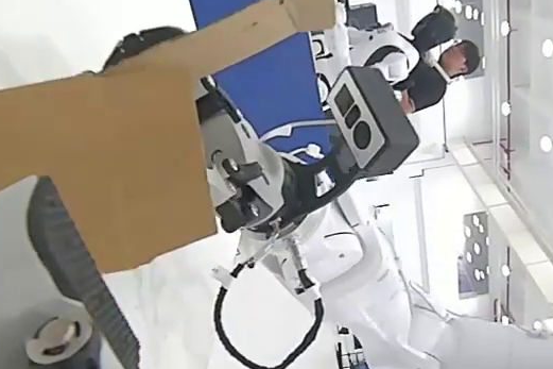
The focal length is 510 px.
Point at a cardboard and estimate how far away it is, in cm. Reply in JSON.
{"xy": [117, 138], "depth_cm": 22.5}
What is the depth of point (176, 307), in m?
0.451
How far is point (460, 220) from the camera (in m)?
7.392
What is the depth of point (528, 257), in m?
7.195
